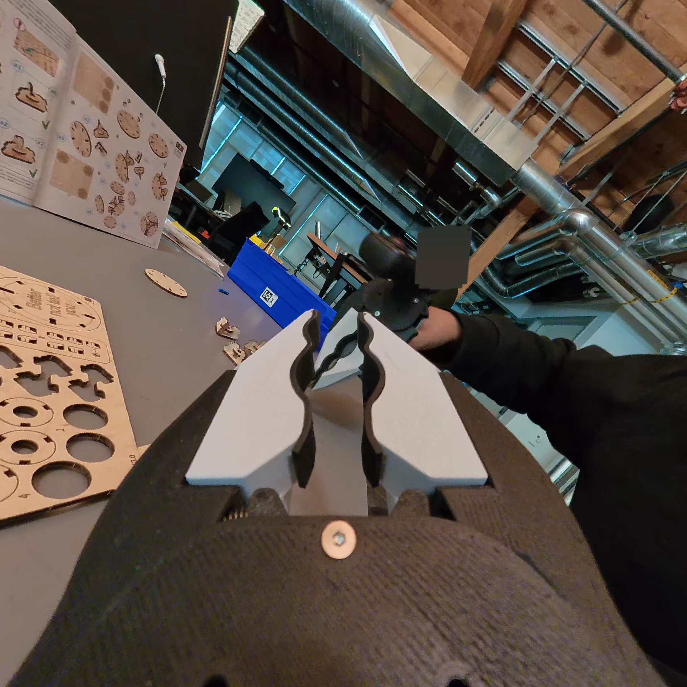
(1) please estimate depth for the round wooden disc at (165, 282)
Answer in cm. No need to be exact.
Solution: 37 cm
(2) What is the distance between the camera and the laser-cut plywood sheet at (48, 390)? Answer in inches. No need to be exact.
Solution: 6 in
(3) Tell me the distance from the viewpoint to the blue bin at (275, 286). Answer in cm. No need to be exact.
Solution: 66 cm
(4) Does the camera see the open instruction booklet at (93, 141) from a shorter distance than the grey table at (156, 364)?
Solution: no
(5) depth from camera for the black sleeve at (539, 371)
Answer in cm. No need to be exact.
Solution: 40 cm
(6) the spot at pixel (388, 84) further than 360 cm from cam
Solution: no
